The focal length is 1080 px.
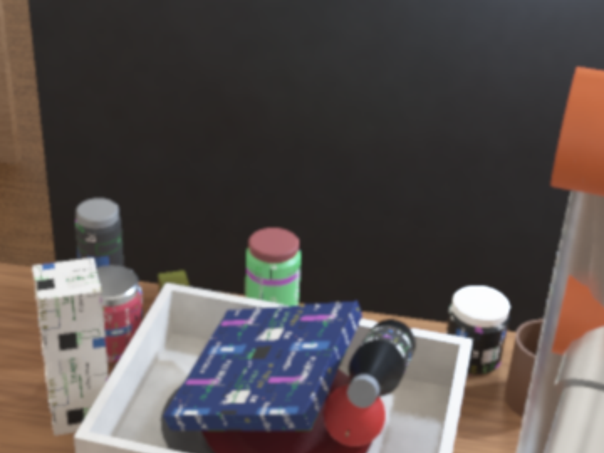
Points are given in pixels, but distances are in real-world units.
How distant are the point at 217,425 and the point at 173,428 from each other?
6.1 cm

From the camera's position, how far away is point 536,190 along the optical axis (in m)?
1.759

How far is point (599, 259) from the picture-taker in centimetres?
74.7

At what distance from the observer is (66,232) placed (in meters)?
1.958

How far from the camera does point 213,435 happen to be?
3.998 feet

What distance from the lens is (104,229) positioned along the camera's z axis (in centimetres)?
139.8

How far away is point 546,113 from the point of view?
1685 mm

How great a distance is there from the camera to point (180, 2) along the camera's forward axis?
5.516 ft

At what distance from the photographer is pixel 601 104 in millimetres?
680

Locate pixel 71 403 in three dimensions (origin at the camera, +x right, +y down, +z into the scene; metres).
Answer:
(-0.271, 0.208, 1.247)

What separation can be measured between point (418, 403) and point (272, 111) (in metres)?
0.613

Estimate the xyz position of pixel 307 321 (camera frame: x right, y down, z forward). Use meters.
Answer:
(0.007, 0.113, 1.276)

